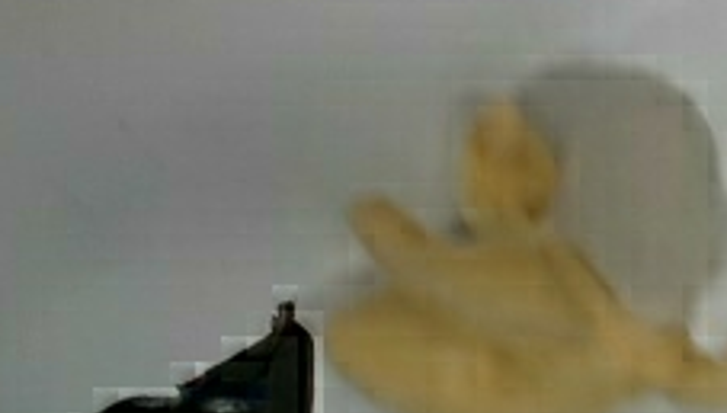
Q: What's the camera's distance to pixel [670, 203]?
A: 0.240 m
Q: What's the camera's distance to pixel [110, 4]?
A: 0.247 m
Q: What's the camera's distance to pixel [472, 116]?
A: 0.244 m
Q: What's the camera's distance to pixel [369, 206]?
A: 0.240 m
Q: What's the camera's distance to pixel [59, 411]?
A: 0.240 m
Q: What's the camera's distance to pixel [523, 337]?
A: 0.224 m
